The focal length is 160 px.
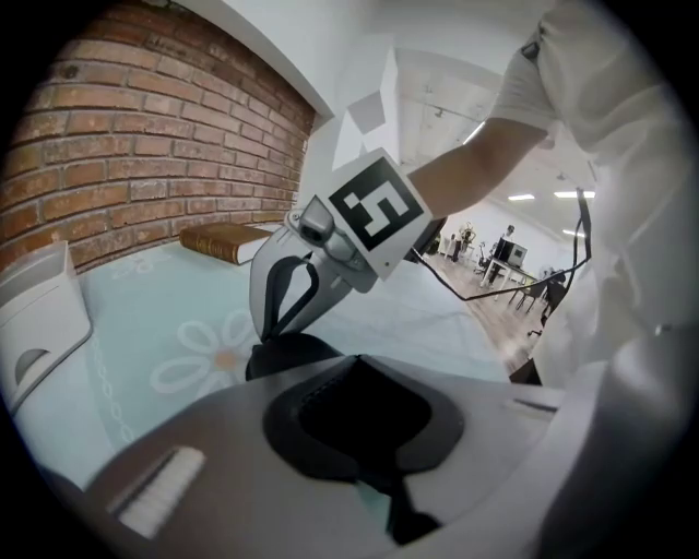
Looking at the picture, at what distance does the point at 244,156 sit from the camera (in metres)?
0.500

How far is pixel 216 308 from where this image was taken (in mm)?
188

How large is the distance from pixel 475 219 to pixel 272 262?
648.3 centimetres

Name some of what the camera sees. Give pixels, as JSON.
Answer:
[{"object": "brick wall", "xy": [132, 142]}]

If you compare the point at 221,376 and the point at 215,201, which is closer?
the point at 221,376

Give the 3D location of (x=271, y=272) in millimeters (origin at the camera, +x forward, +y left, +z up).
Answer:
(141, 73, 4)

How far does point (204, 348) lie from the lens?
0.132 m

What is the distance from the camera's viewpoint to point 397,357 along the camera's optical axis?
0.627ft

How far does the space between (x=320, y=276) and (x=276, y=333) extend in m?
0.069

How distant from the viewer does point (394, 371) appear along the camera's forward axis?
0.084 metres

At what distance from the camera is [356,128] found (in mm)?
896

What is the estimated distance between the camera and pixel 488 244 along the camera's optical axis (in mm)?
4635

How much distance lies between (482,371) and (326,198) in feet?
0.966

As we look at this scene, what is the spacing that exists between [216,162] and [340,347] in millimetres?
698

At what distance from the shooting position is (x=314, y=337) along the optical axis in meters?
0.139

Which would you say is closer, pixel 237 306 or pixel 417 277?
pixel 237 306

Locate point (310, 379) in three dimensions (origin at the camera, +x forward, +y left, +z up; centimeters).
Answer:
(7.8, 2.1, -5.5)

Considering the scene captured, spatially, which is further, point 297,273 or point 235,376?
point 297,273
